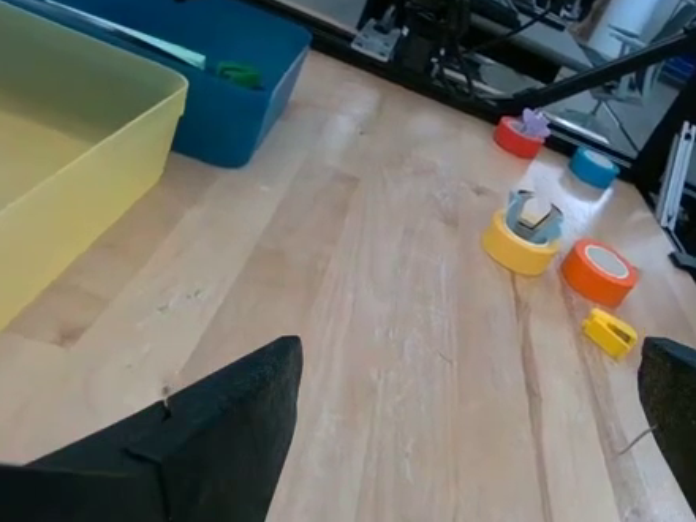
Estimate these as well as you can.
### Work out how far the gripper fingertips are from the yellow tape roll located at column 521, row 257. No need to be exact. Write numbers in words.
Thirty-one centimetres

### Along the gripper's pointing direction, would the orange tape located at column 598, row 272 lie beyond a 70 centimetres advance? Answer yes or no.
No

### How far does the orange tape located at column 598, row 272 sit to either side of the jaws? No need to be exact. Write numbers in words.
Right by fourteen centimetres

